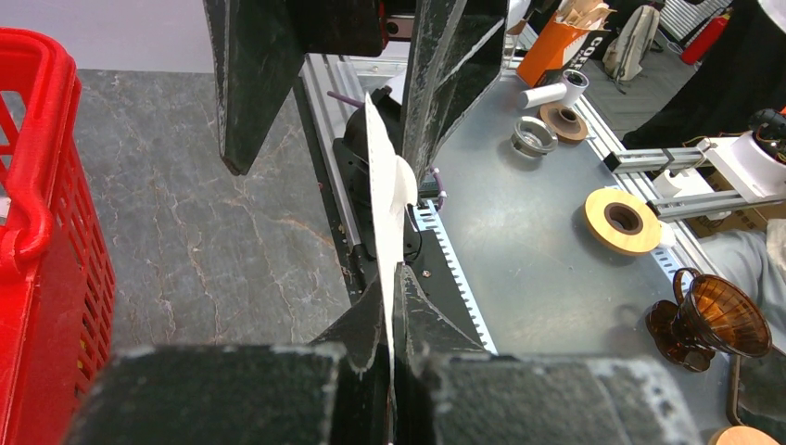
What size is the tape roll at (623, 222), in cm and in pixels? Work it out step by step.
Physical span ≈ 11.6 cm
Edges: (593, 193), (650, 250)
Span in the image = sqrt((650 - 593)^2 + (250 - 193)^2) = 81 px
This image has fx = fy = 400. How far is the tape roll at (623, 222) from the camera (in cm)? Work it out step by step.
Depth = focal length * physical span / span in the image = 400 * 11.6 / 81 = 57.3 cm
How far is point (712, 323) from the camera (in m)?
0.520
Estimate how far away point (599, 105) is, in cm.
248.4
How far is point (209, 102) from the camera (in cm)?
55.9
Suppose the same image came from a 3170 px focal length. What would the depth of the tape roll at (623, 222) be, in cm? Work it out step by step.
Depth = focal length * physical span / span in the image = 3170 * 11.6 / 81 = 454.0 cm
